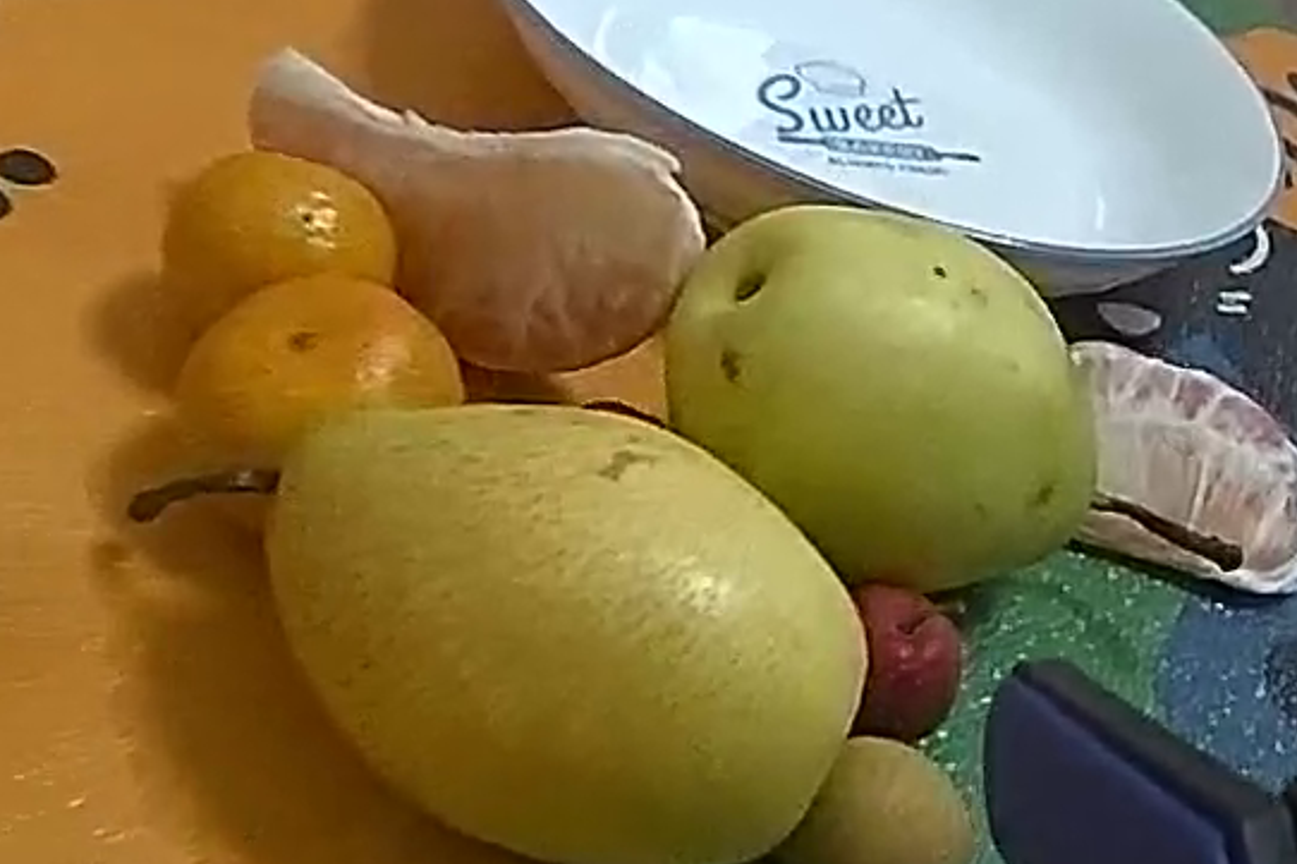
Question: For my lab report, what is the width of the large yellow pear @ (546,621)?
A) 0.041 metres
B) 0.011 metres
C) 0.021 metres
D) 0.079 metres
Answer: D

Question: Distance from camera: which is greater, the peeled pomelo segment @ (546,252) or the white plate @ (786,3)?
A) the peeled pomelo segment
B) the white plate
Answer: B

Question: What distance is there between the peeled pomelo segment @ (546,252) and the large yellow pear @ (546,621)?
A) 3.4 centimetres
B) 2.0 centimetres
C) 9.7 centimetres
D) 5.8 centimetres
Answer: C

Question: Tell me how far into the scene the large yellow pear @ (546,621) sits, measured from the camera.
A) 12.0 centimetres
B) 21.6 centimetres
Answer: B

